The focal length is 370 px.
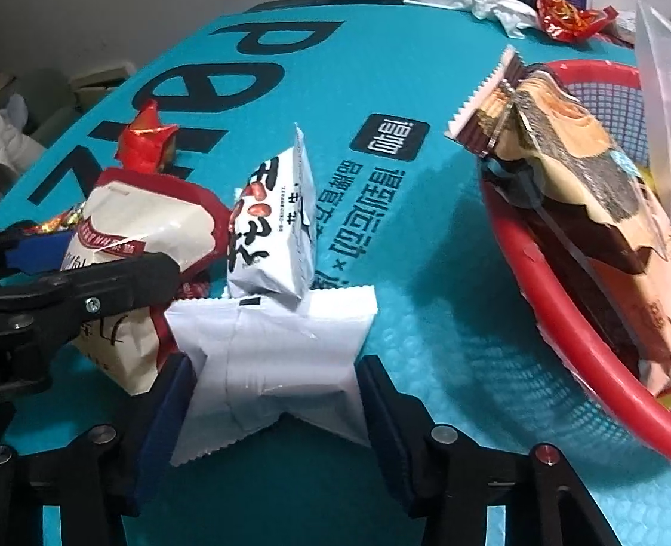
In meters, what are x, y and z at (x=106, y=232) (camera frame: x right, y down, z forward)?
(-0.086, -0.016, 0.119)

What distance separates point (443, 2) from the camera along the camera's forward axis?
29.7 cm

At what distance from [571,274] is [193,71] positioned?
1.183 feet

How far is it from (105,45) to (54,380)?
2.973 feet

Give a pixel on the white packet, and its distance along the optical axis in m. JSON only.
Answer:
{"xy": [276, 360], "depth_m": 0.104}

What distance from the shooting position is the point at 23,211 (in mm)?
233

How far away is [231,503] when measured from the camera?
0.109m

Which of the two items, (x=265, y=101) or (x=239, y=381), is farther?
(x=265, y=101)

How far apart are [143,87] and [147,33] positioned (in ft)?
1.513

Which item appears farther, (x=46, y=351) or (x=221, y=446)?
(x=221, y=446)

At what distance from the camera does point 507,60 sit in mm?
91

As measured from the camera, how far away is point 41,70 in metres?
0.787

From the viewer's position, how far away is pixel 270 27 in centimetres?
33.8

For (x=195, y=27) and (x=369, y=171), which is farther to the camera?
(x=195, y=27)

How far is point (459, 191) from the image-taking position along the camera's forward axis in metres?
0.170

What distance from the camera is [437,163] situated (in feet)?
0.598

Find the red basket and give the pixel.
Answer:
[597,356]

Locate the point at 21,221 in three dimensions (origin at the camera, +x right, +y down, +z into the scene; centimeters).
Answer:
(-26.4, -4.4, 22.7)

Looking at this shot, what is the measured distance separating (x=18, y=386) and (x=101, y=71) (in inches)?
40.62
